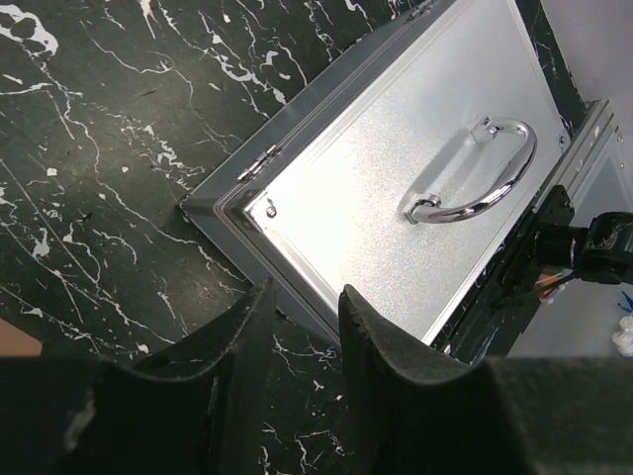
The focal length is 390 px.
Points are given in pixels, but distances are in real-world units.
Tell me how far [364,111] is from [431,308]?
0.133m

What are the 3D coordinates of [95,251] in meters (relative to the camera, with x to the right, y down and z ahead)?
(-0.165, 0.009, 0.297)

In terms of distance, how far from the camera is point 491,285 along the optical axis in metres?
0.545

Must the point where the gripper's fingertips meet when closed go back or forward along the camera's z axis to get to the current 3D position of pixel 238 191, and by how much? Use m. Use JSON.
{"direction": "forward", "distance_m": 0.068}

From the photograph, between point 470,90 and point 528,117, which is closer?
point 470,90

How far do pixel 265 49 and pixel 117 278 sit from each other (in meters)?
0.236

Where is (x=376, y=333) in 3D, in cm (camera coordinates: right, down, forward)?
(1.6, 2.2, 9.2)

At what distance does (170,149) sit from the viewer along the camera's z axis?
0.317m

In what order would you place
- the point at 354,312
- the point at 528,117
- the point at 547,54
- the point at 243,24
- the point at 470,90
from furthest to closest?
the point at 547,54, the point at 243,24, the point at 528,117, the point at 470,90, the point at 354,312

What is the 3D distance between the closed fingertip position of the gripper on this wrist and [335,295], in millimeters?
70

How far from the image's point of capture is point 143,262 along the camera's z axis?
1.034ft

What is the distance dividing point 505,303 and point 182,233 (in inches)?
18.37

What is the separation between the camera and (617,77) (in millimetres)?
605

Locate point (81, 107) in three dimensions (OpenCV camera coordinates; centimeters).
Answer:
(-16.8, -9.8, 28.3)

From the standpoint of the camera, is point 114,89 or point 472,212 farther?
point 114,89

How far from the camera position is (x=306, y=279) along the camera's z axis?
20.7 cm

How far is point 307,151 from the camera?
0.201 metres

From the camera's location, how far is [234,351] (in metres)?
0.080

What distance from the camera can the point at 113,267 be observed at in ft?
0.997

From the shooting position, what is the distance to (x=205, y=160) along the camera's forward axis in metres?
0.332

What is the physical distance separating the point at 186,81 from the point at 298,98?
0.314 ft

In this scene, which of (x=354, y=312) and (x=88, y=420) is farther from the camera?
(x=354, y=312)

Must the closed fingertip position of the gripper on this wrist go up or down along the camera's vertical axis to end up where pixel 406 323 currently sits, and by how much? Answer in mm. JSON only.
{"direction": "down", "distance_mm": 33}

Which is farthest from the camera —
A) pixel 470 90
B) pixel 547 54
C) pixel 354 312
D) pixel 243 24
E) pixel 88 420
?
pixel 547 54

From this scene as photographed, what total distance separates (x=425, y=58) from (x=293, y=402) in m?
0.334

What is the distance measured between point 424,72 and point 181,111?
0.195 meters

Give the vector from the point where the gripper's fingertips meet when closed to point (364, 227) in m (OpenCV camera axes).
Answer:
(0.033, -0.026, 0.073)
